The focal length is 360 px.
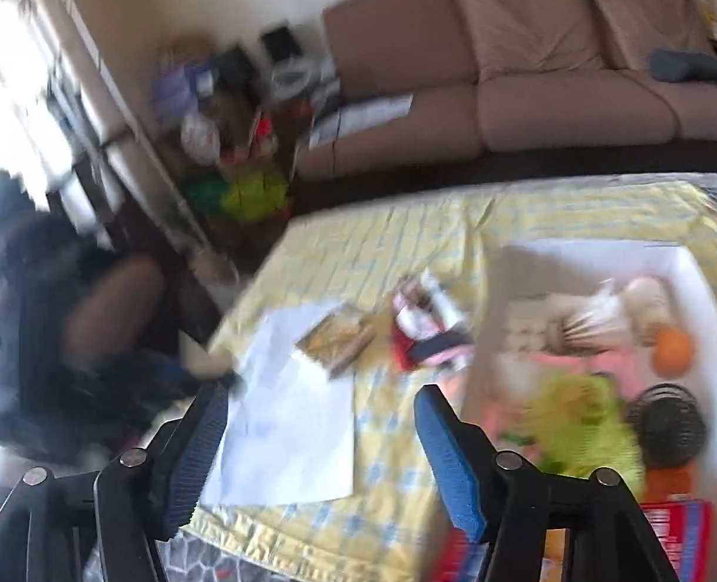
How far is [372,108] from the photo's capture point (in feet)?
3.873

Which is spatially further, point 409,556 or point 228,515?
point 228,515

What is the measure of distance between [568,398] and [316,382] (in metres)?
0.243

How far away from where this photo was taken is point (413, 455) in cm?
26.7

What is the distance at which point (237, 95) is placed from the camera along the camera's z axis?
157.2 cm

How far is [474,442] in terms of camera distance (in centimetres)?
8.5

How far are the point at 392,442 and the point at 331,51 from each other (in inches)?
64.80

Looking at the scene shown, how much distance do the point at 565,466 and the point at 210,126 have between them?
1767 millimetres

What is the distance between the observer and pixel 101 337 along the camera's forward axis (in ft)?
2.236

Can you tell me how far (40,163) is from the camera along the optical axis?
3.106 ft

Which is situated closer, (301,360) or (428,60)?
(301,360)

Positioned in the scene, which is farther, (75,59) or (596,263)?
(75,59)

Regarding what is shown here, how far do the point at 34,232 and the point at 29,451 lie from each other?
0.934 metres

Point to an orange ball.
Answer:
(674, 352)

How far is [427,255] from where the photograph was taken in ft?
1.507

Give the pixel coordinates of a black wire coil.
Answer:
(667, 431)

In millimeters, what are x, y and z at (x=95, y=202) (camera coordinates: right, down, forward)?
(-843, -294, 923)

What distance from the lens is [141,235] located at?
0.816 meters

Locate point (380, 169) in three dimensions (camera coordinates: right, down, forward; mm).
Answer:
(70, -360, 1041)
